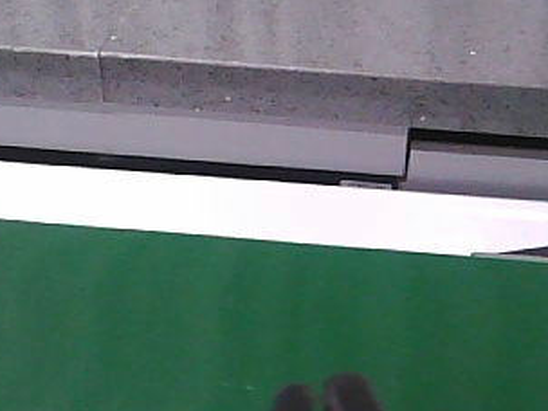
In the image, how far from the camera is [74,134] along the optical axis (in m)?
0.67

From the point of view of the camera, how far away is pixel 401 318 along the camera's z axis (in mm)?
430

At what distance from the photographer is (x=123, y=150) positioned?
0.68 meters

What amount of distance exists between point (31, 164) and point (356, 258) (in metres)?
0.32

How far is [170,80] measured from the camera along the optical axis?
623 millimetres

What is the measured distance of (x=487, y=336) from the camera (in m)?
0.42

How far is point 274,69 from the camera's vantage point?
60.8 cm

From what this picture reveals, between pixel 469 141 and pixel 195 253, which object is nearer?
pixel 195 253

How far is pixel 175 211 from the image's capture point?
0.63m

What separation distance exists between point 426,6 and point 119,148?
266 mm

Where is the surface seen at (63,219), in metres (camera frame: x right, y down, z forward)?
(-0.145, 0.009, 0.623)

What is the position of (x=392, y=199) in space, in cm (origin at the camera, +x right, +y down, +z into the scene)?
(8.6, -0.5, 64.5)

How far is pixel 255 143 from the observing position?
65.6cm

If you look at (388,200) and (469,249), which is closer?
(469,249)

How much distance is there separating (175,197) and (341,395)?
54.6cm

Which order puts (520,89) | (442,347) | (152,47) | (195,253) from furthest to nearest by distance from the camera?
(152,47)
(520,89)
(195,253)
(442,347)

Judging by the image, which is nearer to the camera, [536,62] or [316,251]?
[316,251]

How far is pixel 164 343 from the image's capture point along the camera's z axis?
1.360ft

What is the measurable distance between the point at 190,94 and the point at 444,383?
1.020 feet

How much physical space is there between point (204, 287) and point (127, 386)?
74 millimetres

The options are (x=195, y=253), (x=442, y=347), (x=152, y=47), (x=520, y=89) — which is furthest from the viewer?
(x=152, y=47)

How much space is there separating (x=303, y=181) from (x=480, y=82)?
6.05 inches

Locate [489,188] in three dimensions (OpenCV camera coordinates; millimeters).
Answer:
(160, -13, 652)
